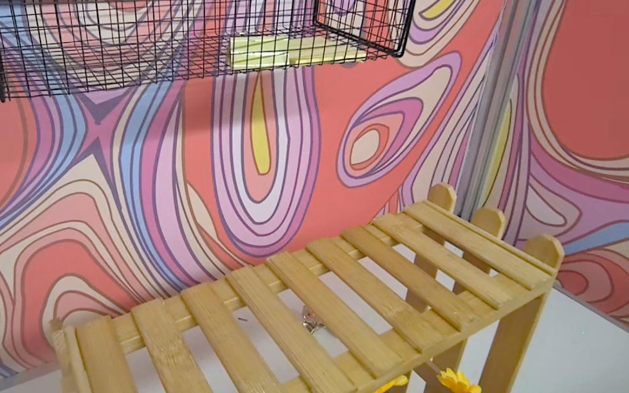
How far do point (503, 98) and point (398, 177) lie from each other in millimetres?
223

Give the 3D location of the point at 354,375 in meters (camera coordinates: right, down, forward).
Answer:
(0.017, 0.082, 0.221)

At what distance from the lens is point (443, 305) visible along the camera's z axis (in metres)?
0.267

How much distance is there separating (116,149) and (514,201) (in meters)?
0.718

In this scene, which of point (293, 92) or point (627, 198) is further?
point (627, 198)

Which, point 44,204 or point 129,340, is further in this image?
point 44,204

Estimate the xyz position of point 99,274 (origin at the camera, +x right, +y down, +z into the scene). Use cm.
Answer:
(-29.1, 9.9, 53.6)

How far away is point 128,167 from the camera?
1.678ft

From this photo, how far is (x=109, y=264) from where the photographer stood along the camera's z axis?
1.772 feet

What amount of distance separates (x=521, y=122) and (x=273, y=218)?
1.539ft

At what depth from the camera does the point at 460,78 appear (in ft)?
2.690

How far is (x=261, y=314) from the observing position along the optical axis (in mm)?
240

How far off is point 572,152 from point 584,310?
0.230 metres

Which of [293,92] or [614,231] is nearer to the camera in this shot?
[293,92]

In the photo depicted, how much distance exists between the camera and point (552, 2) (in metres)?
0.769

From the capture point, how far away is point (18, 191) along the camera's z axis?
43.7 centimetres

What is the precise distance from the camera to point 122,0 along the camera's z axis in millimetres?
436
